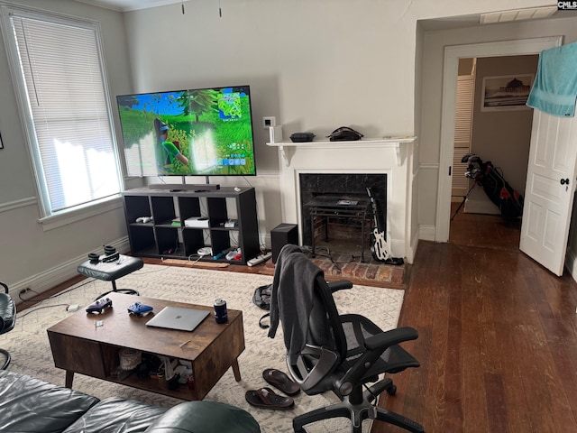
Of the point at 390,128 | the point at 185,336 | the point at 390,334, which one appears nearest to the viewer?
the point at 390,334

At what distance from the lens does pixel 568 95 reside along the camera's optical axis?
3242mm

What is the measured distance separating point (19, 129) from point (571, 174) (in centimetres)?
475

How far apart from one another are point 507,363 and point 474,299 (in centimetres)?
85

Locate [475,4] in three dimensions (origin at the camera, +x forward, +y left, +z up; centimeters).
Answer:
(323, -155, 175)

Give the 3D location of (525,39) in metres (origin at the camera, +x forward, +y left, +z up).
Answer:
(3.75, -2.28, 1.70)

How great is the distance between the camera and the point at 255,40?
4027mm

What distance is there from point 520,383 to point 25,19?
4705 millimetres

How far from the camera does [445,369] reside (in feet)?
7.68

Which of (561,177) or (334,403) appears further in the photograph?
(561,177)

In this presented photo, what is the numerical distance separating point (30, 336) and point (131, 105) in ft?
8.12

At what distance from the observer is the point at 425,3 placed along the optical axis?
3.38m

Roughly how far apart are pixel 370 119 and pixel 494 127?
2.66 meters

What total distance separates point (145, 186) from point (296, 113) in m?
2.19

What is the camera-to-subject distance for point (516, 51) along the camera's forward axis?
3.80m

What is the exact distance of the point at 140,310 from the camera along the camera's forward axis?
2.27 m

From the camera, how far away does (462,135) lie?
20.3 ft

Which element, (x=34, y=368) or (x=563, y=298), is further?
(x=563, y=298)

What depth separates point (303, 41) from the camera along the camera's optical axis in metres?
3.86

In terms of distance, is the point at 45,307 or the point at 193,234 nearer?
the point at 45,307

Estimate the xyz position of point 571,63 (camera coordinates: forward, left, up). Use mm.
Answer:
(3219, -2335, 1263)

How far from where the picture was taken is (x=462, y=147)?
6180 mm

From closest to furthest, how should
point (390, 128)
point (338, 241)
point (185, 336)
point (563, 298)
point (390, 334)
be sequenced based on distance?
point (390, 334) < point (185, 336) < point (563, 298) < point (390, 128) < point (338, 241)
